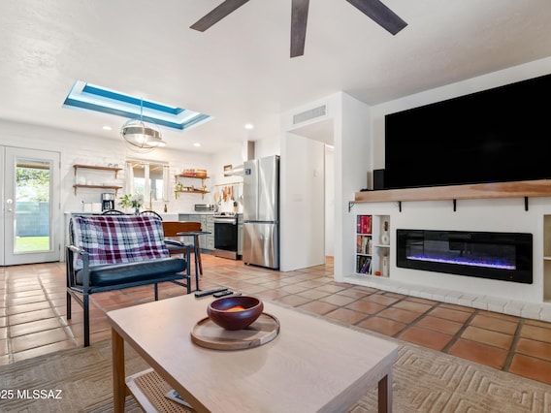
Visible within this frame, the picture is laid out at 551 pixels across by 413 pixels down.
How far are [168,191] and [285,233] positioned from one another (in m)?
3.76

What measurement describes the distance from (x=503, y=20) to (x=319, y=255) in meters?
3.74

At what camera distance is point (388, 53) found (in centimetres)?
277

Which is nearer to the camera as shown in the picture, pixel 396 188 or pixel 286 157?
pixel 396 188

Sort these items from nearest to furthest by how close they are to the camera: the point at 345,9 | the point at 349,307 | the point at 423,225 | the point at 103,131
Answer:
the point at 345,9 → the point at 349,307 → the point at 423,225 → the point at 103,131

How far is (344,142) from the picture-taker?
3728 millimetres

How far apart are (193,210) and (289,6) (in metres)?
5.88

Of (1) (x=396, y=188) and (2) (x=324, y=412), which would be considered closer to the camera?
(2) (x=324, y=412)

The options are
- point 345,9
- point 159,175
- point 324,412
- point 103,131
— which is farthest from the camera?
point 159,175

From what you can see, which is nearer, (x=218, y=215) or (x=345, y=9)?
(x=345, y=9)

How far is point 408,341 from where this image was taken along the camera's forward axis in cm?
195

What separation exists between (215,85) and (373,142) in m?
2.33

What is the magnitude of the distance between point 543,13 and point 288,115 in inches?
117

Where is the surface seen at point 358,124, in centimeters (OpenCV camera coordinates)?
(117, -115, 396)

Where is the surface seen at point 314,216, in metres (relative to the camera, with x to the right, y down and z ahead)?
(0.68, 0.17, 4.84)

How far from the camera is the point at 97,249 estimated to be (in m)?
2.59

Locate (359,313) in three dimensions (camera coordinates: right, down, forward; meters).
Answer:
(0.75, 0.95, 2.51)

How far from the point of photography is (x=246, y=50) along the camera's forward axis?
2.78 m

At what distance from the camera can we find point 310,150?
4.78m

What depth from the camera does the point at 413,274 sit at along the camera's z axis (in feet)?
10.9

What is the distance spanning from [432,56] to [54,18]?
3369 millimetres

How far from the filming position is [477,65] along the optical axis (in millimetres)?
2928

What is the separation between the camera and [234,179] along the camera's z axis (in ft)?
22.5
